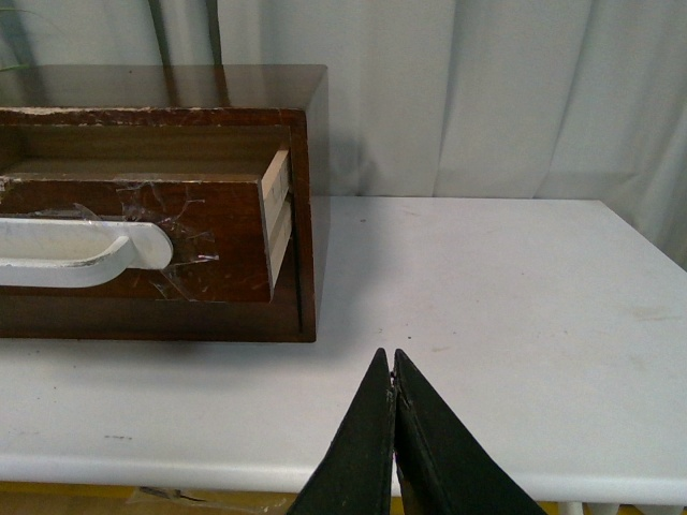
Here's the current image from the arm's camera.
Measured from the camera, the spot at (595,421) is 0.322 m away.
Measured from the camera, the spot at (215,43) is 0.546 m away.
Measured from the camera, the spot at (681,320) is 0.423 m away.
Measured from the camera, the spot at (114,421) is 0.320 m away.
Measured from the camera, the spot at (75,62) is 0.552 m away.
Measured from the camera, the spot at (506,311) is 0.436 m away.
